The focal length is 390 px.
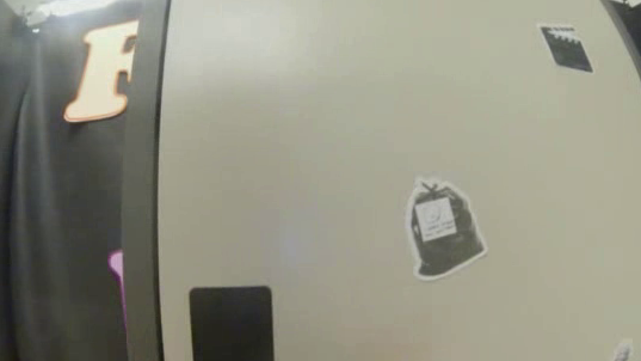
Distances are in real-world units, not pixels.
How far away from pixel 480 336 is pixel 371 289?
0.067 meters

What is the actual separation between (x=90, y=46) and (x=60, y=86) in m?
0.125

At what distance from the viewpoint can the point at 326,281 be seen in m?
0.178

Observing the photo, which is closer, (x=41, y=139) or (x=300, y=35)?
(x=300, y=35)

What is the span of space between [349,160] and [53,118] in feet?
2.508

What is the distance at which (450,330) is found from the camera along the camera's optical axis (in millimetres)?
176

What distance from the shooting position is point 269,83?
202mm

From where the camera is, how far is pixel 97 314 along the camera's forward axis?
576mm

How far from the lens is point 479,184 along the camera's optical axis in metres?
0.196

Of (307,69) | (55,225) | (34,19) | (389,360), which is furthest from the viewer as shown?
(34,19)

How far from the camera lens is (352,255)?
0.182 meters

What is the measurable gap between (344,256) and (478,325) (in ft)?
0.273

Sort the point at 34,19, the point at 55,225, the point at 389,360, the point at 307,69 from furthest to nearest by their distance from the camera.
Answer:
1. the point at 34,19
2. the point at 55,225
3. the point at 307,69
4. the point at 389,360

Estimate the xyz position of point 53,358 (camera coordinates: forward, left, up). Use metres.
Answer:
(0.545, 0.506, -0.383)

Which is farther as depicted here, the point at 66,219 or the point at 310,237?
the point at 66,219

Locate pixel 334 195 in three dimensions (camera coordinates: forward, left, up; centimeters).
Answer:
(18.9, -0.7, -0.8)

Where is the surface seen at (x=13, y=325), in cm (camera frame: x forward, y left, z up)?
(55.9, 61.6, -32.7)

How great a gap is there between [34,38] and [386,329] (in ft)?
3.519

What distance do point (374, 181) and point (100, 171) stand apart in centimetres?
62.9

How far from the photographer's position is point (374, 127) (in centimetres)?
20.0

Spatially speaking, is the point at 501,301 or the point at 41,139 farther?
the point at 41,139

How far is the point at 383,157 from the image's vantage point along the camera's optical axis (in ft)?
0.643

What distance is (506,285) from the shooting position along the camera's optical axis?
0.602 feet
